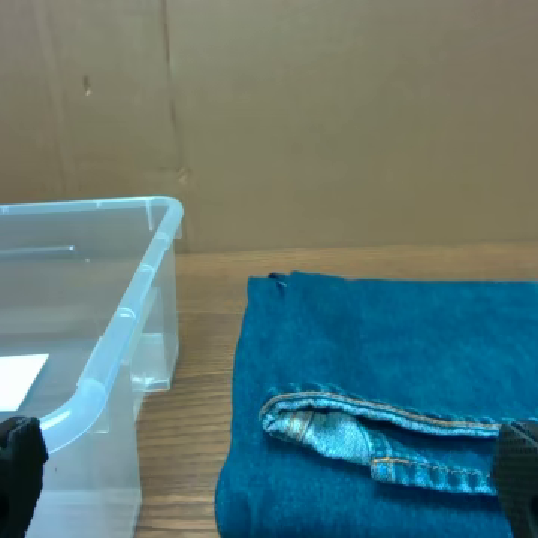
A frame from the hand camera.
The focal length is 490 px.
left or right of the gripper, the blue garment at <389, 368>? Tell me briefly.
I'm going with right.
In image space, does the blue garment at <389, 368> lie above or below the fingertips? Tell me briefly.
In the camera image, the blue garment at <389, 368> is above the fingertips.
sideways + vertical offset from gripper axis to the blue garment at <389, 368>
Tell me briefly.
Move 8.2 centimetres right and 12.9 centimetres down.
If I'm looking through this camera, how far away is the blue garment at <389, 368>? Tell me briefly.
That's 33.1 centimetres.
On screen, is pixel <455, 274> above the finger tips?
Yes.
